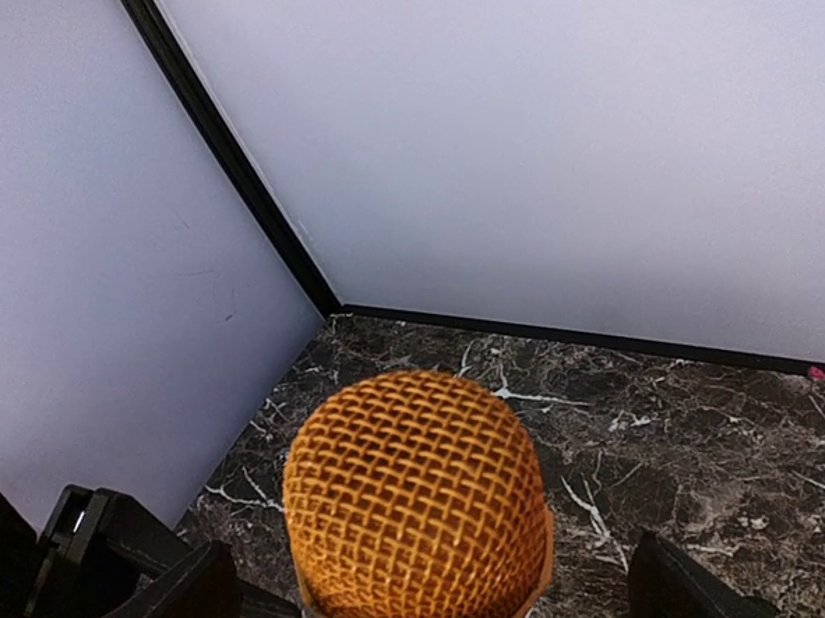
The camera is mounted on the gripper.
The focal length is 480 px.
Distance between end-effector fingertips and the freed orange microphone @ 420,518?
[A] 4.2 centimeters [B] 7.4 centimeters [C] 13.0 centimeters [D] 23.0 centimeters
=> A
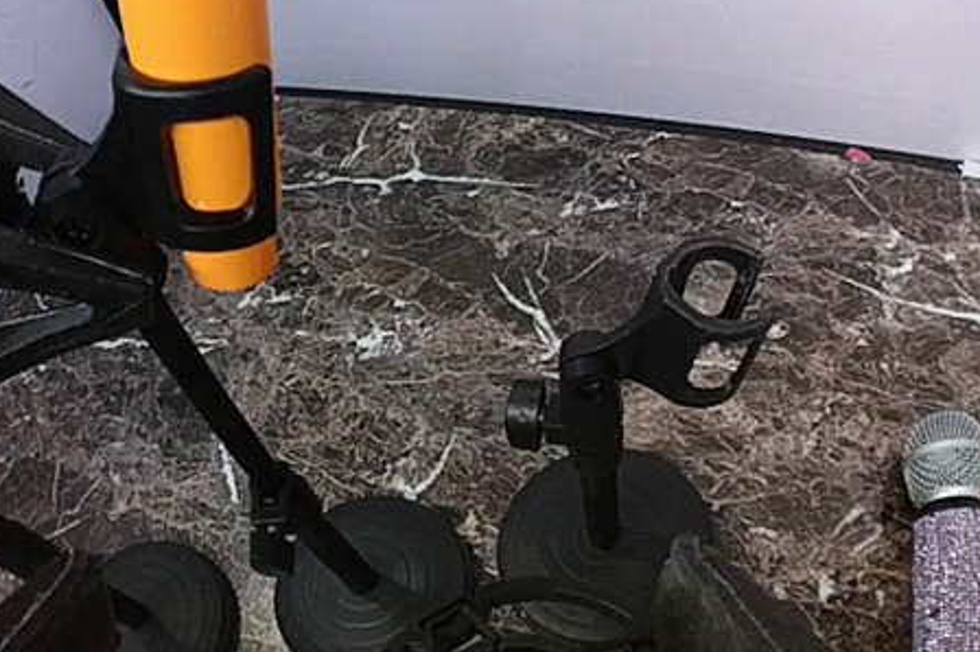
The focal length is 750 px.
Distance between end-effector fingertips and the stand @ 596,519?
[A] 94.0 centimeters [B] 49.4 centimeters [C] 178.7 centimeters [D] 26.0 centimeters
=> D
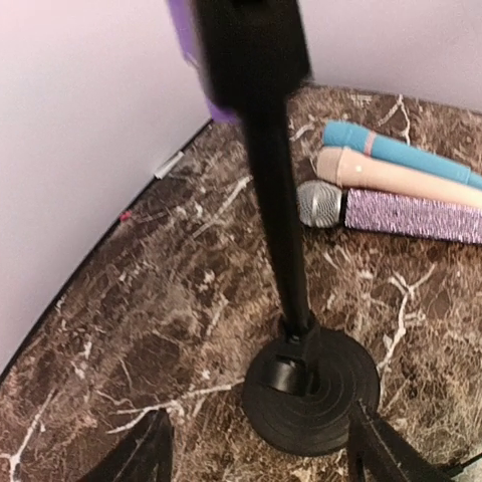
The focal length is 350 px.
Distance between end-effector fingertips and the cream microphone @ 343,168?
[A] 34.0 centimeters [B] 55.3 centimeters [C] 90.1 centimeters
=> A
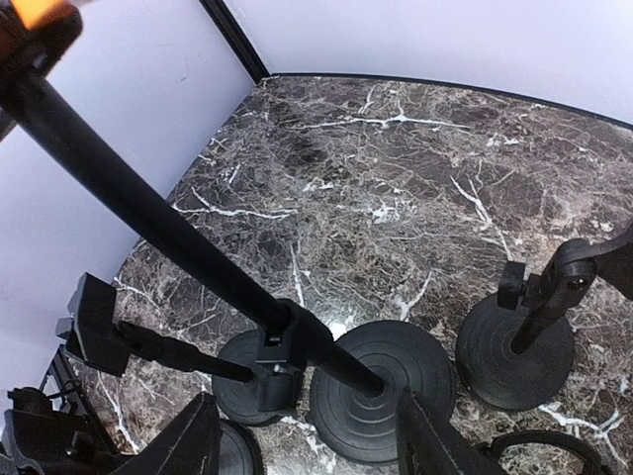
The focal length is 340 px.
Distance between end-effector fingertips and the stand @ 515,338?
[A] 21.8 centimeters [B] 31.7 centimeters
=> A
